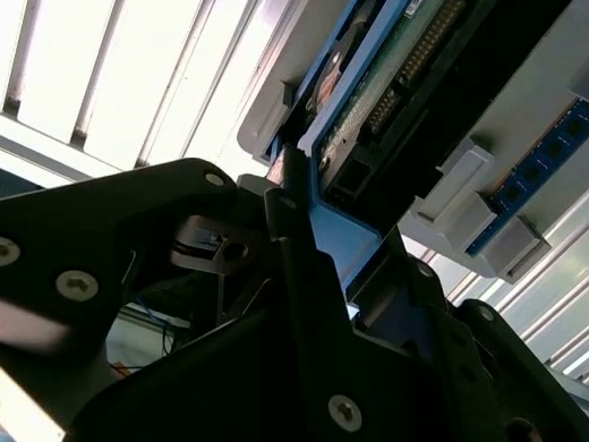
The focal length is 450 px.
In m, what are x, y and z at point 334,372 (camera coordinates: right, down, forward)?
(0.006, 0.023, 0.069)

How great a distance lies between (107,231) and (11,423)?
0.033 meters

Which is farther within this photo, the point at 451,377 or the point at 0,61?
the point at 0,61

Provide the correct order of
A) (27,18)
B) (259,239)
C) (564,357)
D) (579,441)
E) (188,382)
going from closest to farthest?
(188,382) < (579,441) < (259,239) < (27,18) < (564,357)

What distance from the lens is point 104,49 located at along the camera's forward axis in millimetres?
245

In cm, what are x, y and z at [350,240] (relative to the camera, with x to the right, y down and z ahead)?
(1.6, 0.6, 12.5)

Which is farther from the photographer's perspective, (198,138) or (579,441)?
(198,138)

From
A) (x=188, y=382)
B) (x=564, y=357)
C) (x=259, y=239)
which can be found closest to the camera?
(x=188, y=382)

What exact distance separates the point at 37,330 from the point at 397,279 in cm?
8.5

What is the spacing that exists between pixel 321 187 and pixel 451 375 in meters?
0.065

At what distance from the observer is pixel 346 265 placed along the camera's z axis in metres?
0.129

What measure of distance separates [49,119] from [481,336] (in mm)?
264

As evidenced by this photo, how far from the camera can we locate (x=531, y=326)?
13.72 inches

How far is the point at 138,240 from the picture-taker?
0.092m

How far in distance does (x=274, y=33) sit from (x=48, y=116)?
0.143 metres

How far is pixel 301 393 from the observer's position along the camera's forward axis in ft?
0.206

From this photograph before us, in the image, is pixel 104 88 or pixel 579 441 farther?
pixel 104 88

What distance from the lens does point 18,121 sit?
0.877 feet

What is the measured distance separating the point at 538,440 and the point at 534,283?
26.8 cm

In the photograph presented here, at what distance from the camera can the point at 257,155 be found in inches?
10.57

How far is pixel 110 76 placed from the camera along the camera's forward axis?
9.96 inches

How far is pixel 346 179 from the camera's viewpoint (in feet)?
0.397

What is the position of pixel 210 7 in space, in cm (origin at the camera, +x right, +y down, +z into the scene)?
(-4.4, -11.1, 23.4)
